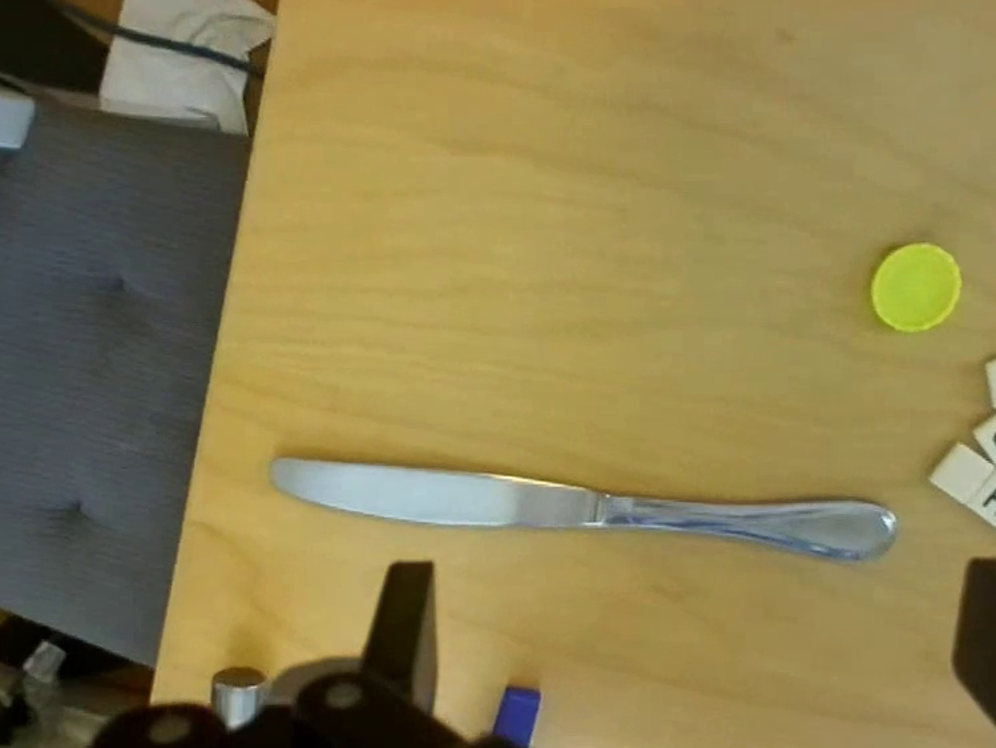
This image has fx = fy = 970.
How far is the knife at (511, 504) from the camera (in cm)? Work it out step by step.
Real size ~ 24.9 cm
Edges: (276, 487), (896, 534)
Size in pixels = sqrt((896 - 276)**2 + (534 - 487)**2) = 622 px
Depth = focal length * real size / size in pixels = 970 * 24.9 / 622 = 38.8 cm
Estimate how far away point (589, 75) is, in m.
0.35
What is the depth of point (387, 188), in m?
0.36
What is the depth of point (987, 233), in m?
0.36
